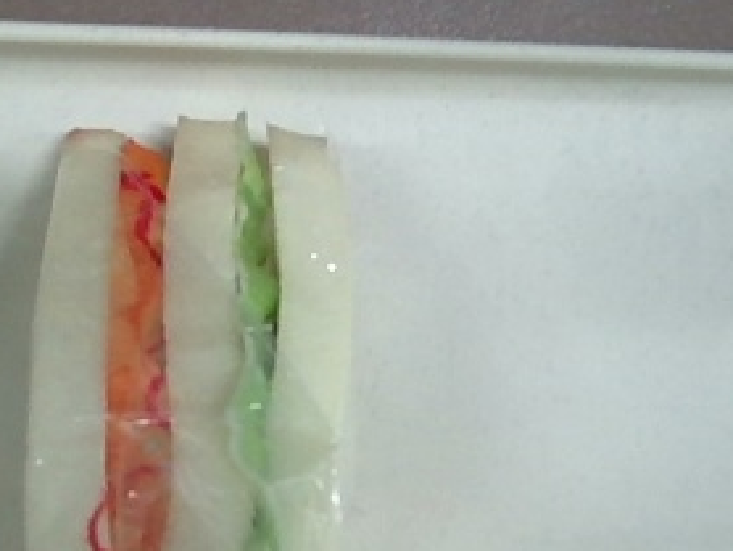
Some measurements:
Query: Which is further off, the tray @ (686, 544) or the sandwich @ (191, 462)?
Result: the tray
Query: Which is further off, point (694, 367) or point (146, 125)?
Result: point (694, 367)
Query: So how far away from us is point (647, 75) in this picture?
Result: 0.223 metres
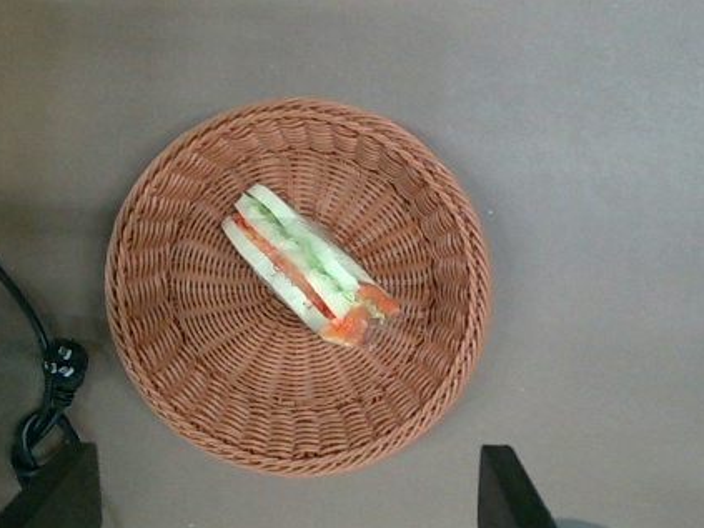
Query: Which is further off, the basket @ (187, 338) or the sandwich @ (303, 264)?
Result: the basket
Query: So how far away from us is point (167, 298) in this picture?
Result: 0.532 metres
